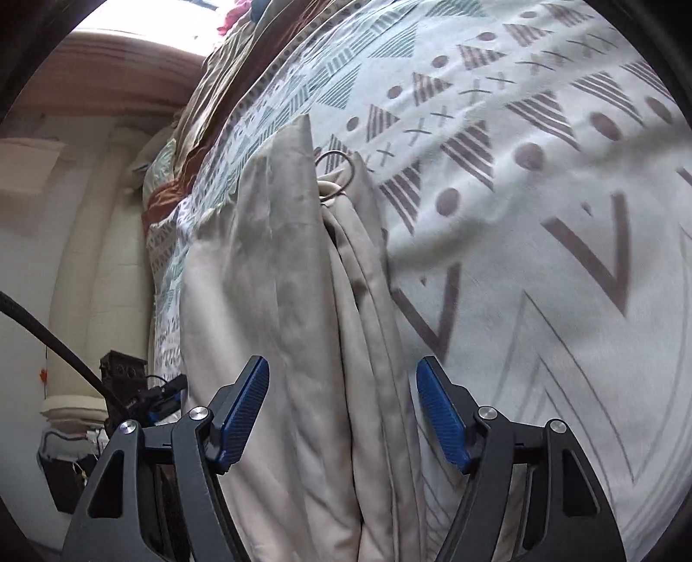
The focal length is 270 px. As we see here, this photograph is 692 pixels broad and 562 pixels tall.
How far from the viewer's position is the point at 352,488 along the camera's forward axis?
0.10m

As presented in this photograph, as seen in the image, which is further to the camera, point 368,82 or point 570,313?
point 368,82

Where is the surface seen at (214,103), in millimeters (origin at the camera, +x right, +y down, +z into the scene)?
(-394, -582, 602)

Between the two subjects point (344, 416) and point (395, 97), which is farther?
point (395, 97)

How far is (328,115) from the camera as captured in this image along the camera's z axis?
23.2 cm

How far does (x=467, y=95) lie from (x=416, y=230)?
10.0 centimetres

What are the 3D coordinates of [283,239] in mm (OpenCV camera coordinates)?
(-31, -28, 136)

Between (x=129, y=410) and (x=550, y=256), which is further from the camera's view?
(x=129, y=410)

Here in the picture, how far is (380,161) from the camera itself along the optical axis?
16.5cm

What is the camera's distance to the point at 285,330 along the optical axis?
129 mm

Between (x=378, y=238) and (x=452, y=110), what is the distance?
0.10 m

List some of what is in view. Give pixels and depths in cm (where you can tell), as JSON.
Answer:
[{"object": "metal eyelet ring", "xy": [337, 173]}, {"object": "bedspread", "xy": [541, 216], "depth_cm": 8.0}]

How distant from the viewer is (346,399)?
4.54 inches

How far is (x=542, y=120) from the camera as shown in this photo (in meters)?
0.08

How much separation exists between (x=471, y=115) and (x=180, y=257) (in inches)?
25.00

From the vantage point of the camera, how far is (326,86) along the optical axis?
0.839ft

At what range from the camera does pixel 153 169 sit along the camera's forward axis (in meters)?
0.85

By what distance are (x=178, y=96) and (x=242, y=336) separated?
63.75 inches
